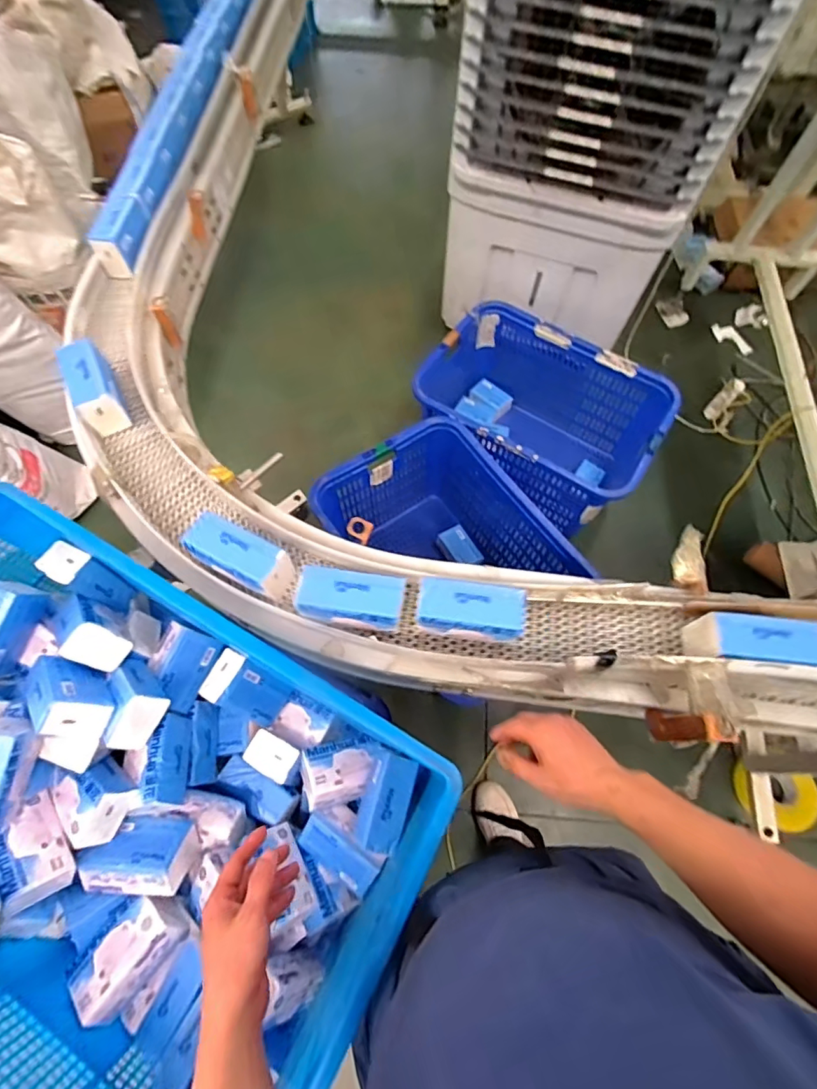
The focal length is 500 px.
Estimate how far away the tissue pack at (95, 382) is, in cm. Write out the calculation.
Opposite edges: (73, 342), (111, 436)
True size ≈ 17.5 cm
Apparent size = sqrt((111 - 73)^2 + (436 - 342)^2) = 101 px
Distance = focal length * true size / apparent size = 500 * 17.5 / 101 = 86.6 cm
